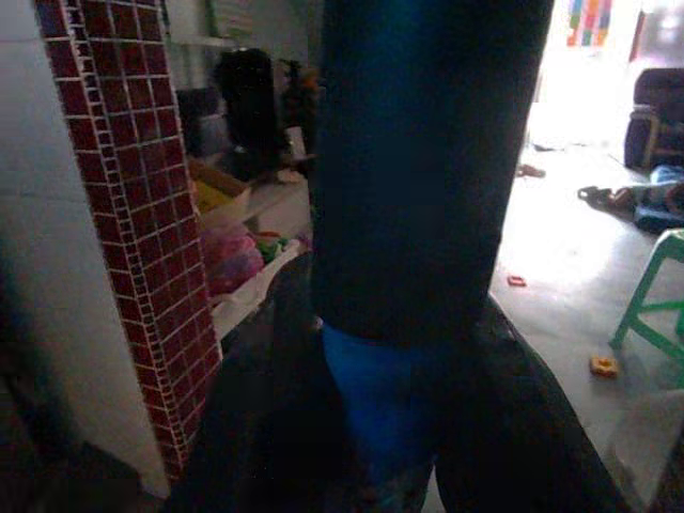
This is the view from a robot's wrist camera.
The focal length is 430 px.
> Estimate the distance that separates the surface at (144, 479) and the surface at (122, 188). Reply in plain English.
The straight-line distance between the surface at (144, 479) and the surface at (122, 188) is 27.3 in.
> i need the depth for the surface at (122, 188)
Reply in plain English.
The range from the camera to the surface at (122, 188) is 26.3 in.
> How far does the surface at (144, 479) lie from the point of view of this shot? Reply in plain English.
In camera coordinates, the surface at (144, 479) has a depth of 38.5 in.
> Say the depth of the surface at (51, 94). Reply in plain English.
Relative to the camera, the surface at (51, 94) sits at a depth of 24.3 in.
> What depth would a depth sensor at the camera report for the surface at (259, 269)? Reply in plain English.
Along the camera's viewing axis, the surface at (259, 269) is 44.9 in out.
> How far away from the viewer does the surface at (204, 425) sit? Reply in plain English.
The surface at (204, 425) is at a depth of 2.2 in.
> Depth estimate for the surface at (120, 267), please. Reply in plain English.
The surface at (120, 267) appears at a camera distance of 28.1 in.
